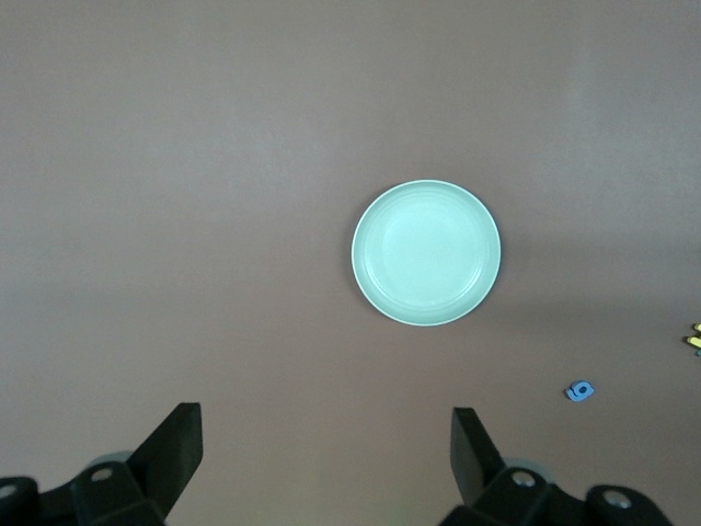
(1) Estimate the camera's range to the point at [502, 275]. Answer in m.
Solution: Roughly 0.594 m.
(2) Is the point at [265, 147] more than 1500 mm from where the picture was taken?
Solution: No.
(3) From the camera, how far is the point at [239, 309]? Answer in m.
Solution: The point at [239, 309] sits about 0.637 m away.
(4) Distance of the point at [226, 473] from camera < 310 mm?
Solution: No.
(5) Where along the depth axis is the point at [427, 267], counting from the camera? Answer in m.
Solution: About 0.597 m from the camera.
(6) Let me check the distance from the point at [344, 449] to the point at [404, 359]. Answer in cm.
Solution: They're about 17.6 cm apart.
